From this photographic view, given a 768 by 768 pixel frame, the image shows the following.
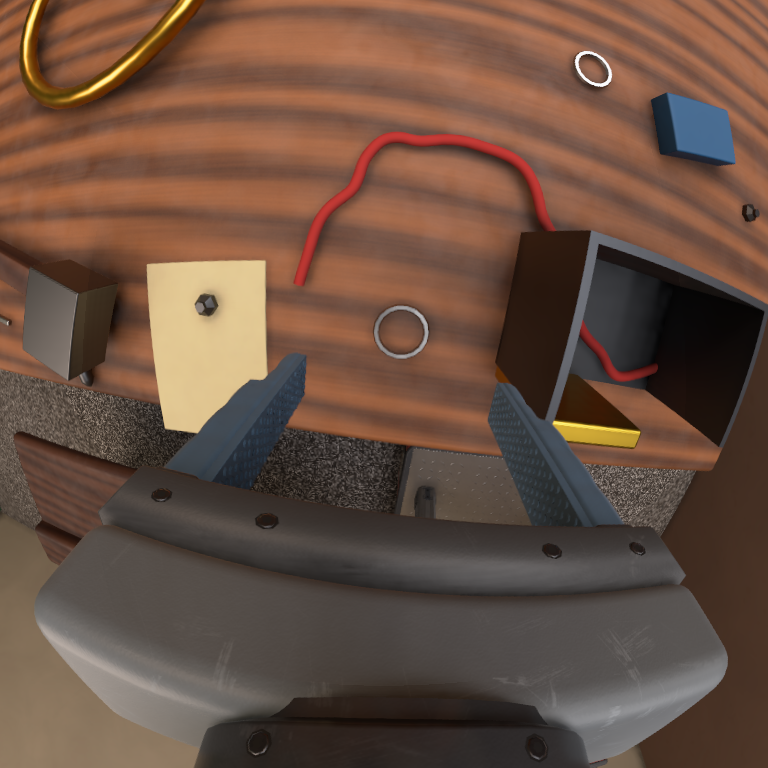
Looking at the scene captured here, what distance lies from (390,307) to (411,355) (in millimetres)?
46

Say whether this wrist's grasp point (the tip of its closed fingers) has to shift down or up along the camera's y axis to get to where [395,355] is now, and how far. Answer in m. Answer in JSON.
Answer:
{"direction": "up", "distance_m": 0.027}

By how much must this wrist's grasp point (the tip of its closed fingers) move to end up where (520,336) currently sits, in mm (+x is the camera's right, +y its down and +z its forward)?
(96, -39, 73)

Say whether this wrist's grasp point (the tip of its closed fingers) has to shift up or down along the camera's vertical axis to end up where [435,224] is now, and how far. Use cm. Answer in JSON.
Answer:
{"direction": "up", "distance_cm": 13.6}

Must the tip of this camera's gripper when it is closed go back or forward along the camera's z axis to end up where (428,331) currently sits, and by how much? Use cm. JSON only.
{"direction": "forward", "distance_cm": 11.9}

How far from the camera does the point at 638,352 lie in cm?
32.5

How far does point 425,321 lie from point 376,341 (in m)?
0.046

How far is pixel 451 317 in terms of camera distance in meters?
0.329

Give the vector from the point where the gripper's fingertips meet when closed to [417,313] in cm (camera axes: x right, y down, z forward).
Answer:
(2.0, -6.2, 11.4)

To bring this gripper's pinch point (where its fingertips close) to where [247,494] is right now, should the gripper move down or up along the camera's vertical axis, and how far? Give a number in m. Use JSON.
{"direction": "down", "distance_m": 0.021}

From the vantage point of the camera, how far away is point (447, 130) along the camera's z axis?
270 mm

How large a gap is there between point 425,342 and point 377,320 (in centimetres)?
4.6

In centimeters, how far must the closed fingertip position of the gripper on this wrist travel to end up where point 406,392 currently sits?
14.8

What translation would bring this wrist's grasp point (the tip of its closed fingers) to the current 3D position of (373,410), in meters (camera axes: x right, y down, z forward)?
(-0.019, 0.023, 0.155)

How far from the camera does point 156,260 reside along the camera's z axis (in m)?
0.315

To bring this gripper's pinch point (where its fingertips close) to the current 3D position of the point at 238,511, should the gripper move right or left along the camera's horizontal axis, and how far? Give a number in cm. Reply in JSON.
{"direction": "left", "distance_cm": 3.8}

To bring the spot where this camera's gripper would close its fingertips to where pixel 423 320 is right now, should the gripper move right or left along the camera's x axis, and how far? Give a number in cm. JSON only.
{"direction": "right", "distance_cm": 2.5}

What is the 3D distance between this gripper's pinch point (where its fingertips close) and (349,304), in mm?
145

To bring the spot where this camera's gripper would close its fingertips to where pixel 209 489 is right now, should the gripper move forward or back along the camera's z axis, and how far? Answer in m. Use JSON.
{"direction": "back", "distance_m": 0.134}

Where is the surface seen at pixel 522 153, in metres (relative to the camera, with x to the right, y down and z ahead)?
(0.118, -0.197, 0.273)
